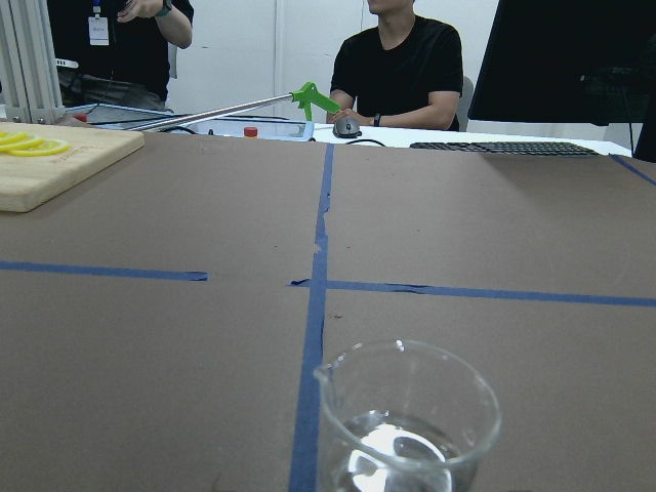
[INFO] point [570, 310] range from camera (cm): 30
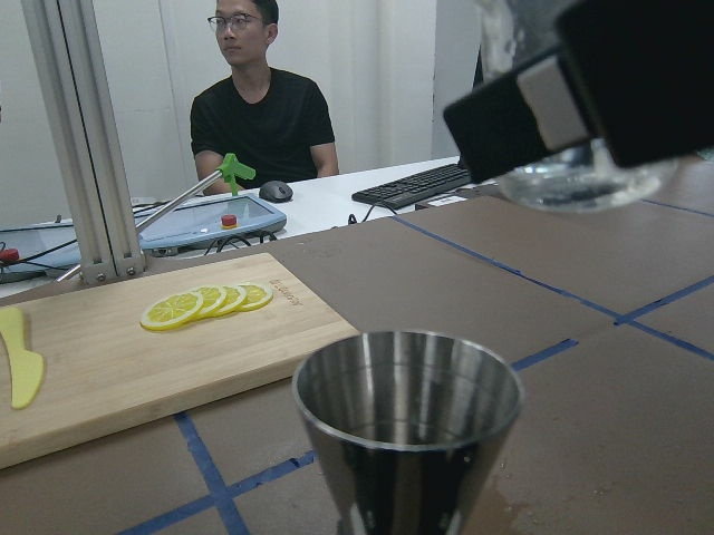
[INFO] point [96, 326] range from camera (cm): 47
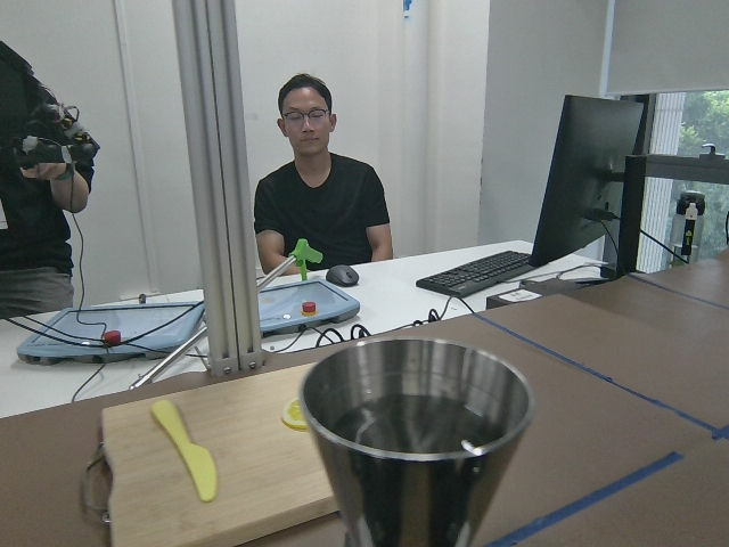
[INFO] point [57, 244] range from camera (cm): 145
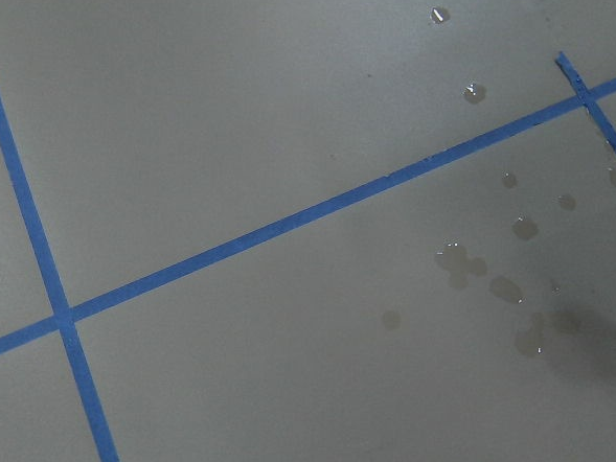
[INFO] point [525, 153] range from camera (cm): 35
